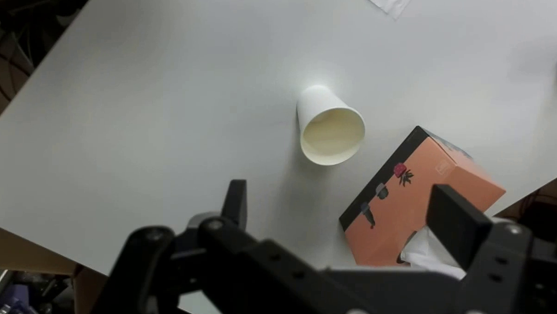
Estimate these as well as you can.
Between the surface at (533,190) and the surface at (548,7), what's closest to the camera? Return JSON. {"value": "surface at (548,7)"}
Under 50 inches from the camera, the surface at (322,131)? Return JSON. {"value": true}
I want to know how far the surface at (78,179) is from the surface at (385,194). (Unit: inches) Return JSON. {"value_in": 20.3}
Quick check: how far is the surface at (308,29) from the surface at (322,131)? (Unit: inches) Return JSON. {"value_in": 5.9}
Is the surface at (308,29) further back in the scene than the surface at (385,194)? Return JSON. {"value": false}
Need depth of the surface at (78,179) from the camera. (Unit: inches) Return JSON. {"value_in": 21.9}
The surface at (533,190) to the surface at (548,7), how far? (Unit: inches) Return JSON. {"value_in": 15.3}
